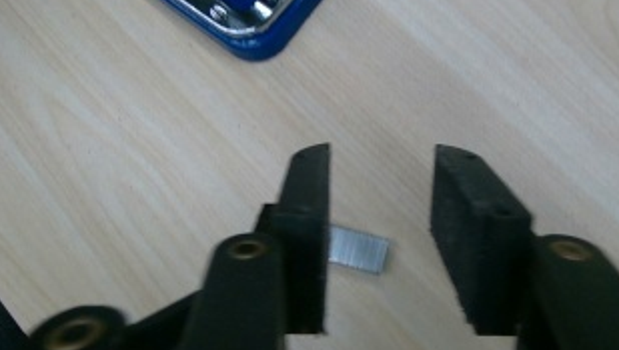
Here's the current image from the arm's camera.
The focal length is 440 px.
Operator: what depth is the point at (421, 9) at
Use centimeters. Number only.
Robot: 16.6
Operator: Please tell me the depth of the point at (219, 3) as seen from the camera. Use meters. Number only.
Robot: 0.163
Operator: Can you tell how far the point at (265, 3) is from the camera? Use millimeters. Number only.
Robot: 161
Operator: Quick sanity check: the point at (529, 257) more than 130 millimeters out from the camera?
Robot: No.
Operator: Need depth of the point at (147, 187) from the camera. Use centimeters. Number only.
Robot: 17.7
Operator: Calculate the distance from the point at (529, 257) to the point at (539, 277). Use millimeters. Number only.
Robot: 7
